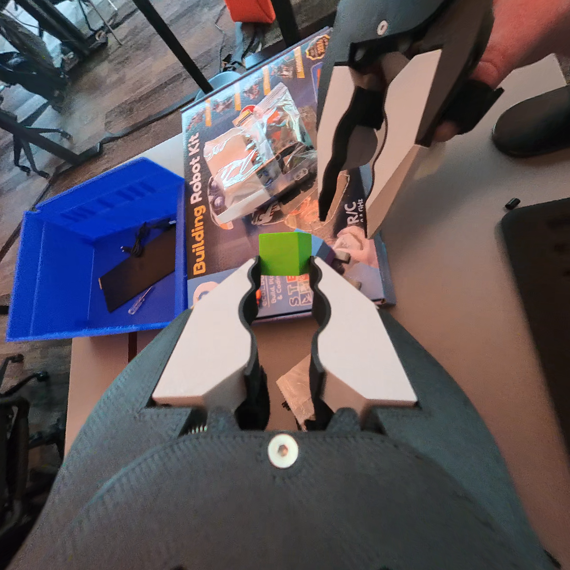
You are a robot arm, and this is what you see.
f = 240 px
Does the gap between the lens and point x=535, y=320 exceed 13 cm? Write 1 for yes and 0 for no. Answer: 1
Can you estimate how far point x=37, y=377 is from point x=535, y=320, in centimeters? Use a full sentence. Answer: Measured point to point, point x=535, y=320 and point x=37, y=377 are 241.7 cm apart.
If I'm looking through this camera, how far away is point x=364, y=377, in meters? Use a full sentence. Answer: Relative to the camera, point x=364, y=377 sits at a depth of 0.068 m.
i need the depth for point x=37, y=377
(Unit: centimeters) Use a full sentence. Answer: Seen from the camera, point x=37, y=377 lies at a depth of 160.8 cm.
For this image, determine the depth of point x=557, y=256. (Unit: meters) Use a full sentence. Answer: In camera coordinates, point x=557, y=256 has a depth of 0.198 m.
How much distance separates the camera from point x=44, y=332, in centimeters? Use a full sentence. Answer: From the lens, point x=44, y=332 is about 38.9 cm away.
